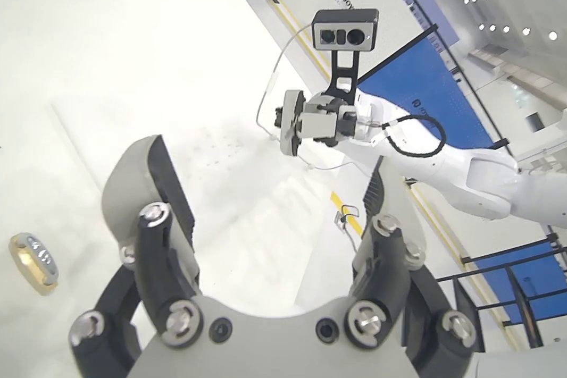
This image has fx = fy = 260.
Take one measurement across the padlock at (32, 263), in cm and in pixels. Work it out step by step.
True size ≈ 2.3 cm
Edge pixels: (21, 272), (49, 253)
Size in the image = √((49 - 21)² + (272 - 253)²) = 34 px
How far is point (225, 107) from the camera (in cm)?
42.9
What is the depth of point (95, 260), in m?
0.21
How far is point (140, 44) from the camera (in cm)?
35.0
